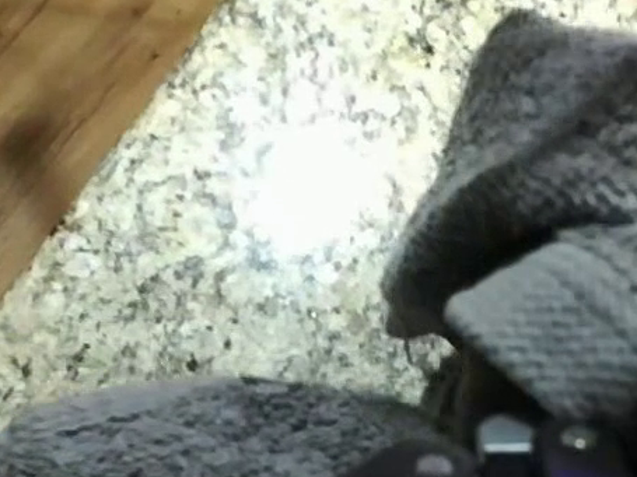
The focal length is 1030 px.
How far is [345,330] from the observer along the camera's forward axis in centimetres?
42.0

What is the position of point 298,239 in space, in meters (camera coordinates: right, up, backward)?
(-0.008, -0.001, -0.439)

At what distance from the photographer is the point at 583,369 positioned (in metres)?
0.13

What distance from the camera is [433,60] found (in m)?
0.48

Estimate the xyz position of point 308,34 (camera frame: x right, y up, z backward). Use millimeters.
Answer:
(-3, 94, -486)

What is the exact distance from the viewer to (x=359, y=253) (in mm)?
436

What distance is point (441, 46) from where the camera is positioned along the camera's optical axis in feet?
1.59

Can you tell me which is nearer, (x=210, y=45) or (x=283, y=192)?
(x=283, y=192)

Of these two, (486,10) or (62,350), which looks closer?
(62,350)

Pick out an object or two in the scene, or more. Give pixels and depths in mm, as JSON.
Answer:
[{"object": "speckled stone counter", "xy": [370, 7], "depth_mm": 493}]

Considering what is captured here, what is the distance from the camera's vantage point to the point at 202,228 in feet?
1.44

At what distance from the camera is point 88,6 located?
1.54 metres

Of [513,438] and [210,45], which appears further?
[210,45]

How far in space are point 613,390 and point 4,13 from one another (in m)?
1.52

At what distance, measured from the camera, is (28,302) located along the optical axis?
42.4cm

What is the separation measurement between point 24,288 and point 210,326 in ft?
0.25

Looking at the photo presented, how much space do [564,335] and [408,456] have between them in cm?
3.0

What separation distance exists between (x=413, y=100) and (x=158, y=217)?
12.6cm
